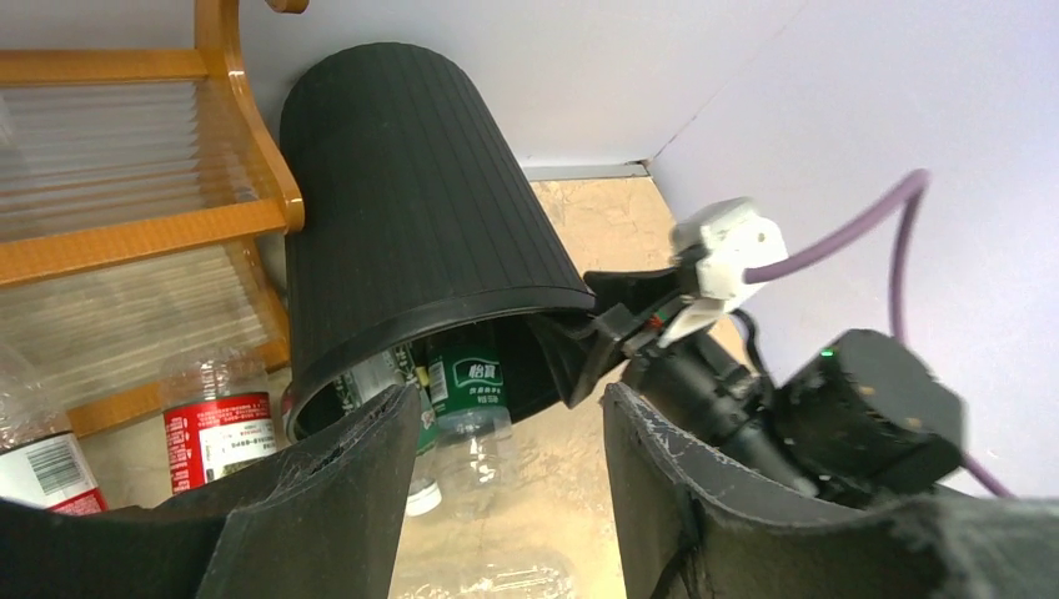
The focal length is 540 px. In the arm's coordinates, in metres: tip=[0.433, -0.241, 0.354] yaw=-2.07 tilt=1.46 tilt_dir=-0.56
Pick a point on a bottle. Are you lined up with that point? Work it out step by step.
Bottle: at (215, 379)
Going straight down, the gripper lands at: (311, 564)
Error right in the image ≈ -0.094 m
Error up in the image ≈ 0.091 m
Image right, in the arm's axes = (cos(yaw), sin(yaw)) = (cos(-2.07), sin(-2.07)) = (-0.479, -0.878)
Image up, in the arm's axes = (-sin(yaw), cos(yaw)) = (0.878, -0.479)
Move = error right × image right + error up × image up = -0.094 × (-0.479, -0.878) + 0.091 × (0.878, -0.479) = (0.125, 0.039) m
Goal = tip + move = (0.433, -0.241) + (0.125, 0.039) = (0.558, -0.202) m
Distance to move = √(0.125² + 0.039²) = 0.131 m
Lined up (within 0.02 m)? 0.131 ≥ 0.02, so no
